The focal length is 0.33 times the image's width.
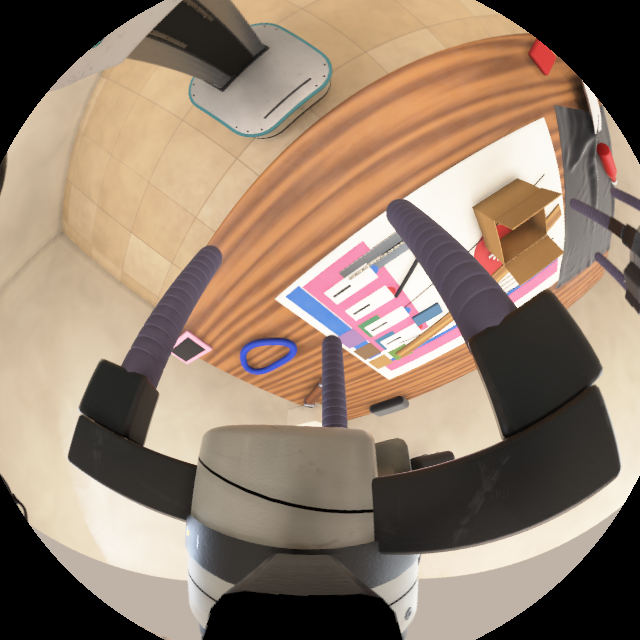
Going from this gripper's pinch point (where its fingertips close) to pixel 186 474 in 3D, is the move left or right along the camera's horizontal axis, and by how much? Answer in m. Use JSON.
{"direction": "left", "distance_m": 0.030}

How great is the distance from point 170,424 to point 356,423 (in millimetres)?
1837

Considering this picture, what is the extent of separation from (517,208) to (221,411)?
217.2cm

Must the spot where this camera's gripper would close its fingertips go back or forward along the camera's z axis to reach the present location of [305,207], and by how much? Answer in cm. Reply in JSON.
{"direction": "forward", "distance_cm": 27.5}

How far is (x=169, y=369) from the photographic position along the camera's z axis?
147.0 centimetres

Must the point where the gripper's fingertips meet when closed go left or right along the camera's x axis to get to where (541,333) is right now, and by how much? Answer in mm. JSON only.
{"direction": "right", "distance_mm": 48}

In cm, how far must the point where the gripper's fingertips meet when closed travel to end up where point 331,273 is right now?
40.1

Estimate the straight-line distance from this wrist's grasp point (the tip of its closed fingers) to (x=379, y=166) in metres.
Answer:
0.366

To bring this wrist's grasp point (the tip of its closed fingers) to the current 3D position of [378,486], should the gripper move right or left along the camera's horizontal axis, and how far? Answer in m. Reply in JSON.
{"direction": "right", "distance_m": 0.017}

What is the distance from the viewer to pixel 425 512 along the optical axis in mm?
23

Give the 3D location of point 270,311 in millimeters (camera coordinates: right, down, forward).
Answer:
(-148, -25, 630)

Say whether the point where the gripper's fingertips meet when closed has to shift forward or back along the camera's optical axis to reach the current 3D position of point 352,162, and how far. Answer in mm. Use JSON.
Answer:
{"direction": "forward", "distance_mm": 202}

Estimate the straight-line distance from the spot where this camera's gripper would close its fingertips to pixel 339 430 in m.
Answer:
0.111

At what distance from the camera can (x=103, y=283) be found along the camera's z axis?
47.20 inches

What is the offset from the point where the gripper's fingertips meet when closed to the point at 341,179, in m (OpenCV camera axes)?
(0.049, -0.253, 0.230)

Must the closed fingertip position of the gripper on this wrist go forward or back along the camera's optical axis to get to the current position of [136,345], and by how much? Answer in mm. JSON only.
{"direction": "back", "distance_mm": 78}

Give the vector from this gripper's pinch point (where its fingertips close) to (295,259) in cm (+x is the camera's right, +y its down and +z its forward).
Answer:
(-5.4, -11.6, 36.8)

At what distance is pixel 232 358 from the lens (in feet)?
2.678

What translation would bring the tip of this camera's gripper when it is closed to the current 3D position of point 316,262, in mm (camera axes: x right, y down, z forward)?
(-3, -110, 375)

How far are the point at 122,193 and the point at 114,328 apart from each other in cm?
105.8
